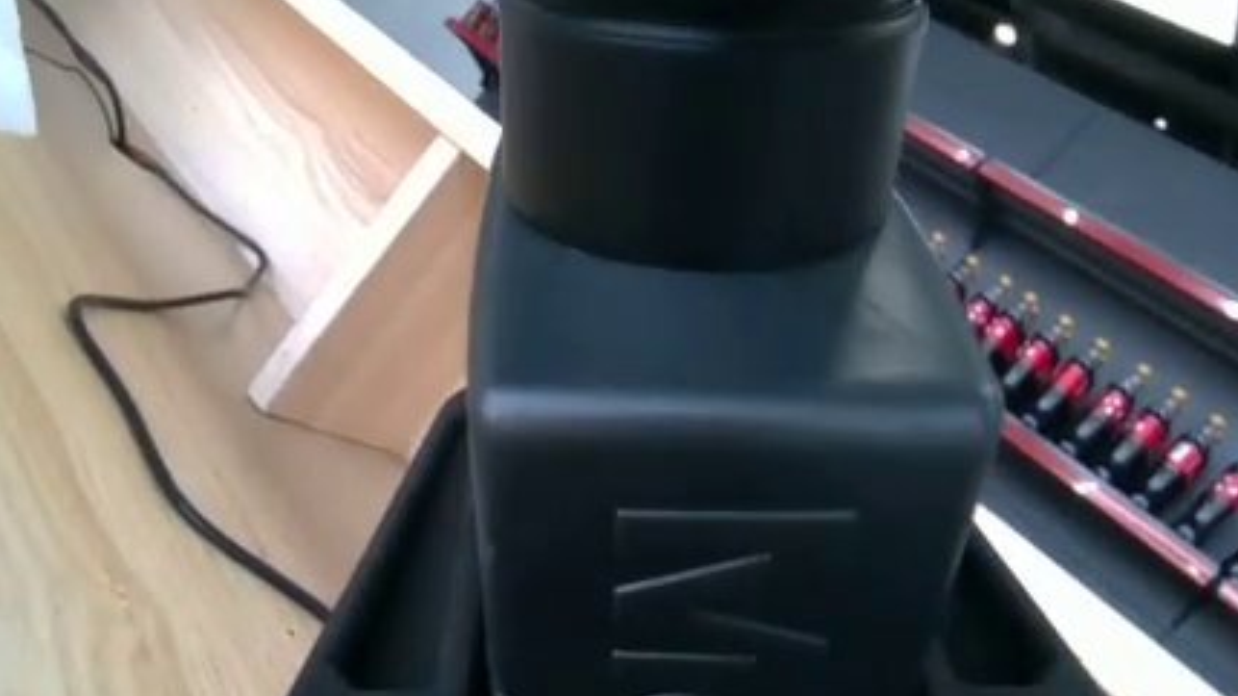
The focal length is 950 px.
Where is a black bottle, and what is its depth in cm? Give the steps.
Pixel: (1109, 411)
Edges: (1077, 457), (1146, 368)
Size in pixels = sqrt((1146 - 1077)^2 + (457 - 368)^2) = 113 px
Real size: about 21.8 cm
Depth = focal length * real size / size in pixels = 950 * 21.8 / 113 = 183.3 cm
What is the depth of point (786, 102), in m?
0.063
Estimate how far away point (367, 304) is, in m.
0.452
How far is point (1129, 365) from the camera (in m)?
1.775
